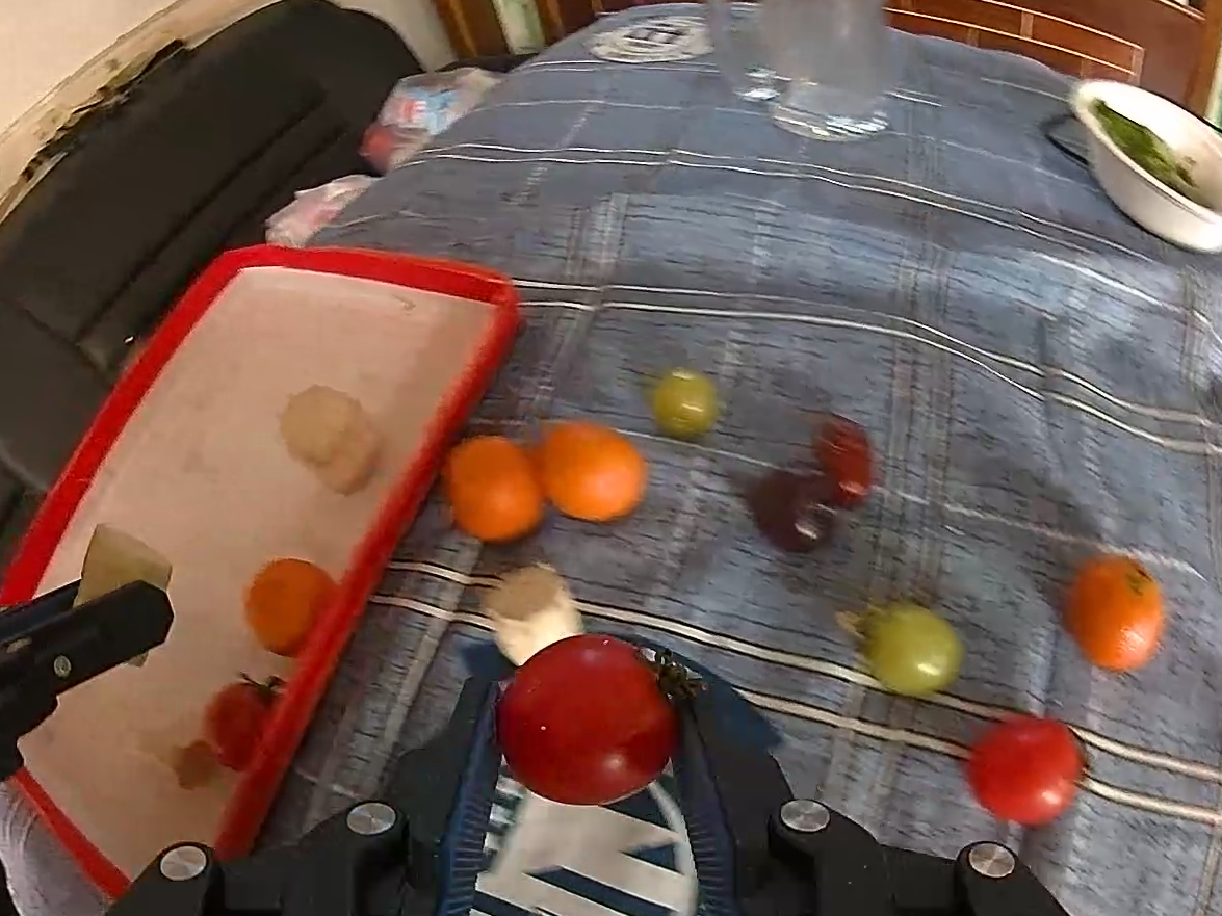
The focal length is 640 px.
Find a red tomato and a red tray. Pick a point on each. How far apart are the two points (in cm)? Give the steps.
Red tomato: pixel (585, 725), depth ≈ 10.3 cm
Red tray: pixel (221, 499), depth ≈ 26.2 cm
Difference across the image ≈ 17.3 cm
Depth difference = 26.2 - 10.3 = 15.9 cm
Total distance = √(difference across the image² + depth difference²) = √(17.3² + 15.9²) = 23.5 cm
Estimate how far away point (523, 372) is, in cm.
26.9
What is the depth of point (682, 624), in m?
0.20
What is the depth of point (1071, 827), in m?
0.14
